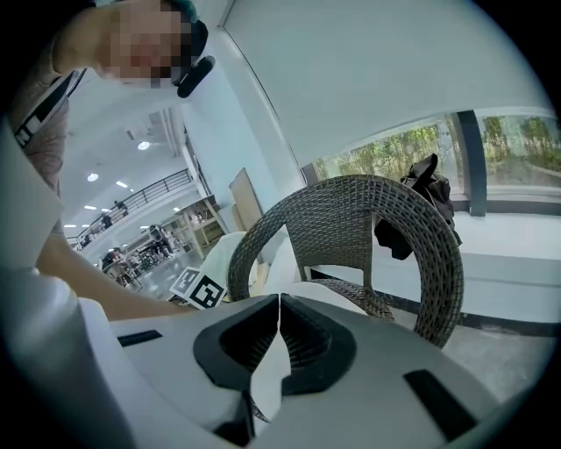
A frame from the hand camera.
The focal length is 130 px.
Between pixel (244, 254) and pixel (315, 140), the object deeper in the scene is pixel (315, 140).
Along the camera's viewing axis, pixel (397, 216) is 20.1 centimetres out.
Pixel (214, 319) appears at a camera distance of 6.2 centimetres.
